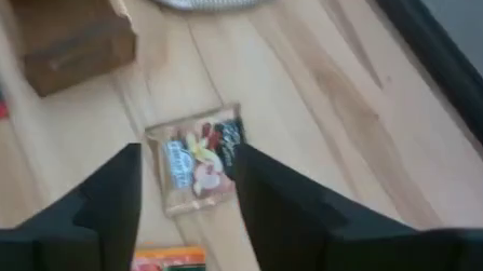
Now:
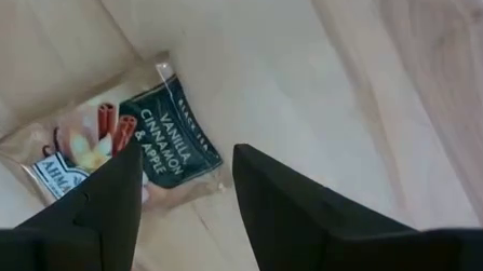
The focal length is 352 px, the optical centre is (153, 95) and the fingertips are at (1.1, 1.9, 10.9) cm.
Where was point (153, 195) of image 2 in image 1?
[226, 182]
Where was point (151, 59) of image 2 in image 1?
[230, 107]
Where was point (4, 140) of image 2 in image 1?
[152, 129]
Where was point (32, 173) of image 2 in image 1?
[164, 147]
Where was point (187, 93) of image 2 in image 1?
[246, 128]
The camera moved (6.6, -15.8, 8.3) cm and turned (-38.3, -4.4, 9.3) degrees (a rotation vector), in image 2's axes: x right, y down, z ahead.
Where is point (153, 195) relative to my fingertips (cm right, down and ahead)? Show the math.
In image 1: (226, 182)
Lens distortion: small
Without the rotation = (226, 182) rotated by (38.3, 4.4, -9.3) degrees = (256, -82)
Parallax in y = -82 − 195 = -277 px
Pixels from centre = -82 − 95 = -177 px
Depth = (focal length × move down − pixels from centre × move ahead) ÷ parallax = (352 × (-15.8) − (-177) × 8.3) ÷ (-277) = (-5561.6 − (-1469.1)) ÷ (-277) = -4092.5 ÷ (-277) = 14.8 cm
Right of the camera = (x − centre x) × depth ÷ focal length = (153 − 153) × 14.8 ÷ 352 = 0.0 cm
Down from the camera = (y − centre y) × depth ÷ focal length = (195 − 95) × 14.8 ÷ 352 = 4.2 cm
From the fingertips = (right, down, depth) − fingertips = (0.0, 4.2, 14.8) − (1.1, 1.9, 10.9) = (-1.1, 2.3, 3.9) cm
Between the fingers? no
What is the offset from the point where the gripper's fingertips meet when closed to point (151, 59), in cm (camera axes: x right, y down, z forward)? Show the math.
In image 1: (230, 107)
Lens distortion: small
Without the rotation = (230, 107) rotated by (38.3, 4.4, -9.3) degrees = (262, -188)
Parallax in y = -188 − 59 = -247 px
Pixels from centre = -188 − 95 = -283 px
Depth = (focal length × move down − pixels from centre × move ahead) ÷ parallax = (352 × (-15.8) − (-283) × 8.3) ÷ (-247) = (-5561.6 − (-2348.9)) ÷ (-247) = -3212.7 ÷ (-247) = 13.0 cm
Right of the camera = (x − centre x) × depth ÷ focal length = (151 − 153) × 13.0 ÷ 352 = -0.1 cm
Down from the camera = (y − centre y) × depth ÷ focal length = (59 − 95) × 13.0 ÷ 352 = -1.3 cm
From the fingertips = (right, down, depth) − fingertips = (-0.1, -1.3, 13.0) − (1.1, 1.9, 10.9) = (-1.2, -3.2, 2.1) cm
Between the fingers? no
